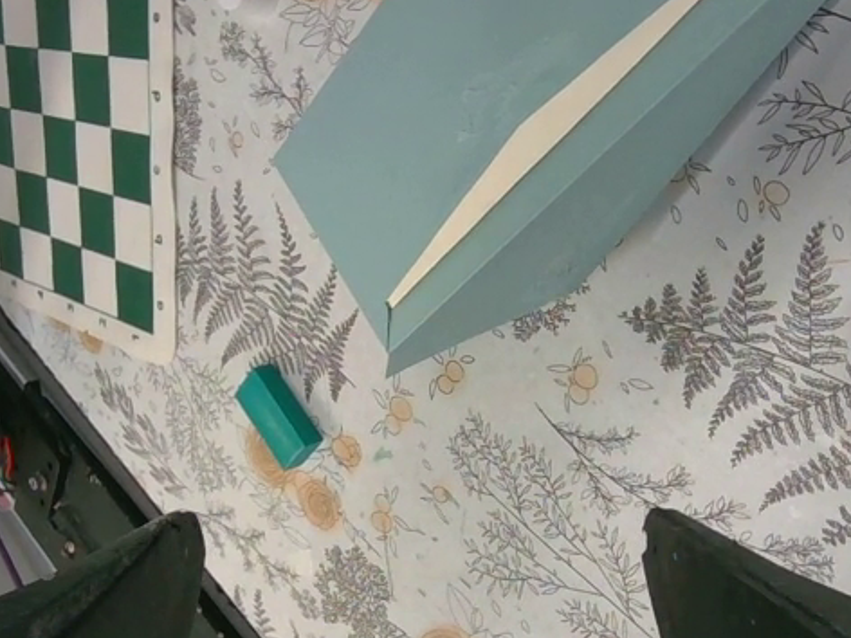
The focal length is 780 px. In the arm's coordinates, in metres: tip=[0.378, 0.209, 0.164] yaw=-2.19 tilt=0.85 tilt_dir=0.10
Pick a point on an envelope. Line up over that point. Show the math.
Envelope: pixel (466, 118)
Going straight down, the gripper lands at: (700, 381)
Error right in the picture ≈ -0.098 m
Error up in the picture ≈ 0.092 m
Picture right, in the arm's axes = (cos(yaw), sin(yaw)) = (cos(-2.19), sin(-2.19)) = (-0.580, -0.814)
Picture up, in the arm's axes = (-sin(yaw), cos(yaw)) = (0.814, -0.580)
Move = error right × picture right + error up × picture up = -0.098 × (-0.580, -0.814) + 0.092 × (0.814, -0.580) = (0.132, 0.026) m
Target = tip + move = (0.378, 0.209) + (0.132, 0.026) = (0.510, 0.235) m
Length of the move = √(0.132² + 0.026²) = 0.135 m
Already lined up (within 0.02 m)? 0.135 ≥ 0.02, so no
